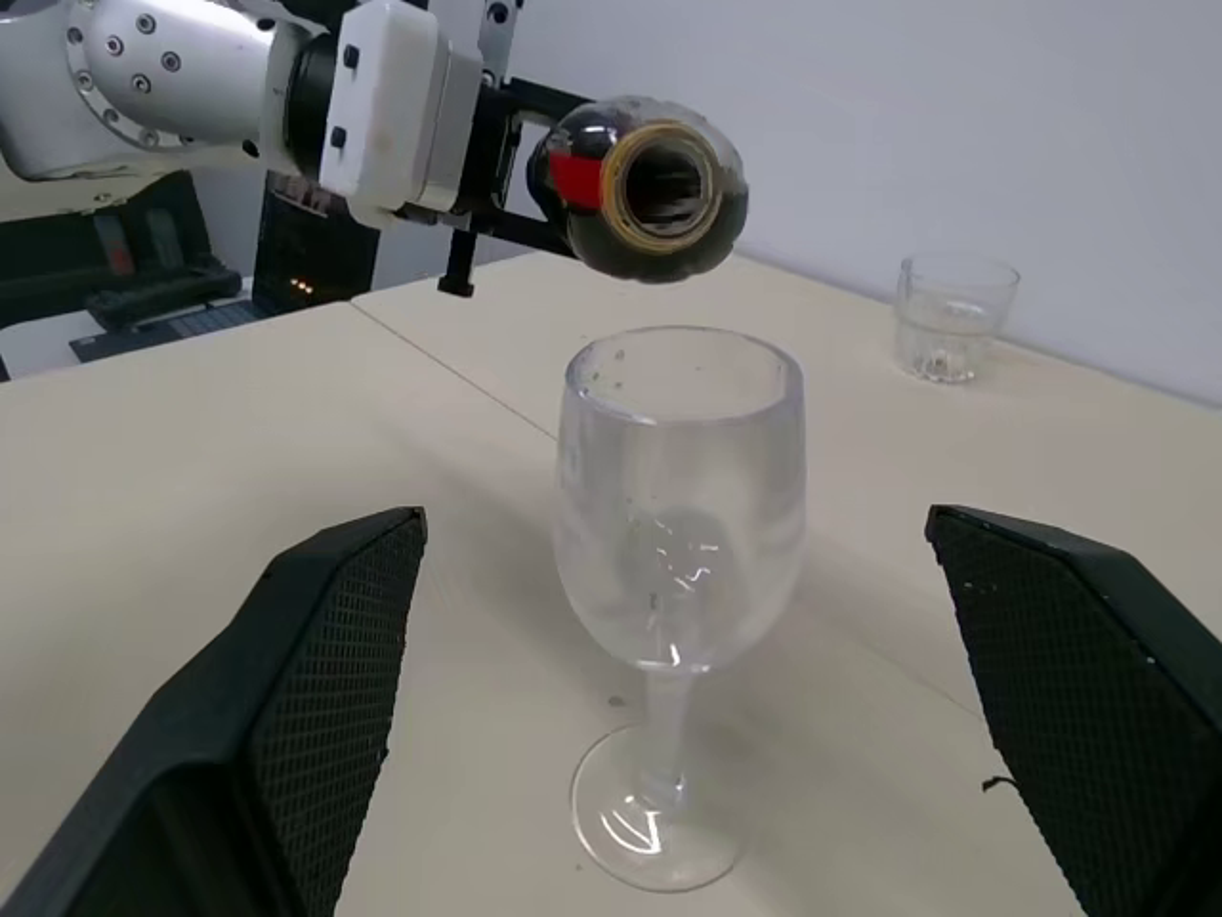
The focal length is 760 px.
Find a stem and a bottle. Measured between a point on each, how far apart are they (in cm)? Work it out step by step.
Stem: at (659, 778), depth ≈ 26.5 cm
Bottle: at (634, 176), depth ≈ 19.6 cm
Gap in the image plane ≈ 18.7 cm
Depth gap = 26.5 - 19.6 = 6.9 cm
Total distance = √(gap in the image plane² + depth gap²) = √(18.7² + 6.9²) = 19.9 cm
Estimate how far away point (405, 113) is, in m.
0.208
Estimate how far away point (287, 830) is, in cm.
6.2
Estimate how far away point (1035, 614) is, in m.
0.079
